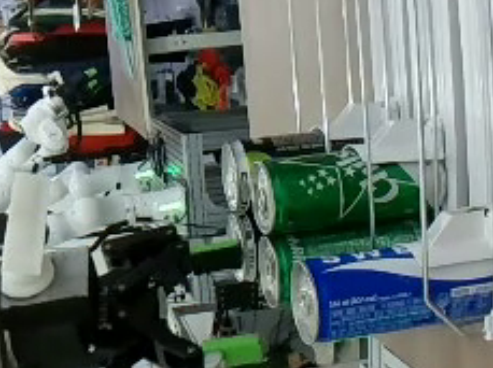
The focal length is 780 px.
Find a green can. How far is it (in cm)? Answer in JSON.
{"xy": [304, 194], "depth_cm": 51.4}
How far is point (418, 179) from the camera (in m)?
0.54
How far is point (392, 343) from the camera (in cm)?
70.2
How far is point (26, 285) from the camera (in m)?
0.48
